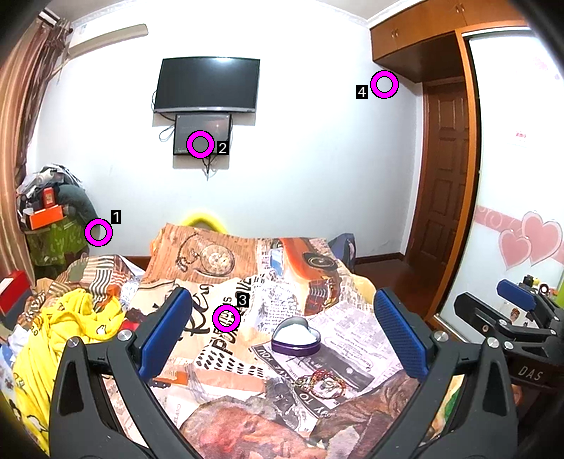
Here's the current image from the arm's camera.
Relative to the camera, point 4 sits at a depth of 1.59m.
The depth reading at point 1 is 1.29m.
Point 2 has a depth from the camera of 1.30m.
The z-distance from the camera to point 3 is 0.46m.
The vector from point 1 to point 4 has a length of 2.87m.
